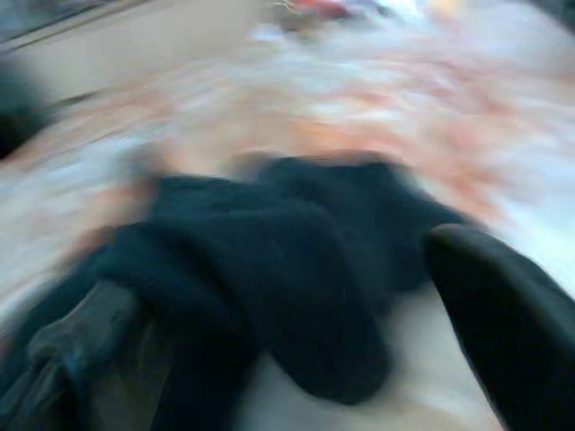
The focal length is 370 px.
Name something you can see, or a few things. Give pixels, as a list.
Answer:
- dark cloth (269, 260)

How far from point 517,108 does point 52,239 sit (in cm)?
45.2

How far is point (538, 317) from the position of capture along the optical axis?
0.062 meters

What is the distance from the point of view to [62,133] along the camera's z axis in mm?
790

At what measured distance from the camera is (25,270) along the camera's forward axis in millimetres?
343

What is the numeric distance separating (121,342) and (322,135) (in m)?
0.327

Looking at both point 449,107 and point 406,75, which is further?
point 406,75

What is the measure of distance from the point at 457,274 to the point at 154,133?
54.8 cm

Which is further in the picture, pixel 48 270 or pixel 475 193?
pixel 48 270

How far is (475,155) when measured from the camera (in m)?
0.268

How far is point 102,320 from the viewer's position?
0.062m

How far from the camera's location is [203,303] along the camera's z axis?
0.072 meters

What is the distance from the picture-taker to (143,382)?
6.7 cm

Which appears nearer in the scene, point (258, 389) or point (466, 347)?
point (466, 347)

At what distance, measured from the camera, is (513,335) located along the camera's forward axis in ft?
0.222

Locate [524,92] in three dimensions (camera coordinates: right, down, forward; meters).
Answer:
(0.206, -0.104, 0.318)

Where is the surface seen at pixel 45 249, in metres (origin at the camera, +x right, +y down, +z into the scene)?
(-0.242, 0.038, 0.364)
